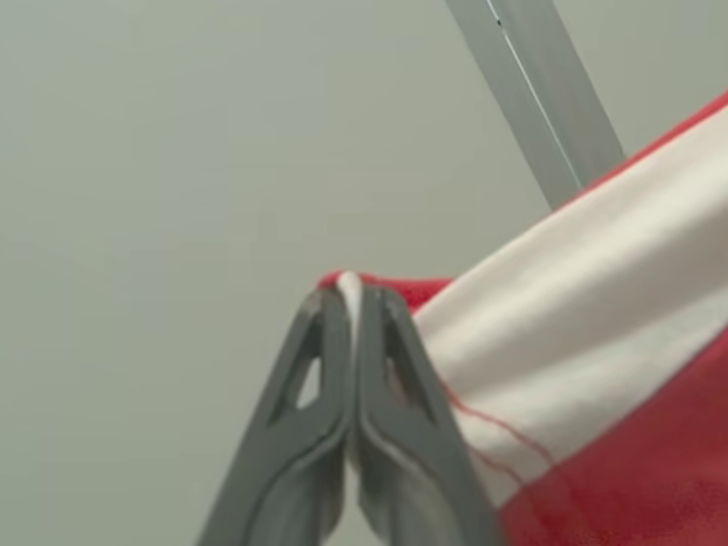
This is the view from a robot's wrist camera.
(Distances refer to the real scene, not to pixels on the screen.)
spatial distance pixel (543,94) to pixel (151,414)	325 mm
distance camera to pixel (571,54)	505 mm
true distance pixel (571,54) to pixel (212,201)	256 mm
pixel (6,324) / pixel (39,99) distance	133 mm
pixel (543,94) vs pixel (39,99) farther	pixel (543,94)
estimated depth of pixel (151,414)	454 mm
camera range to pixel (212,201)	455 mm
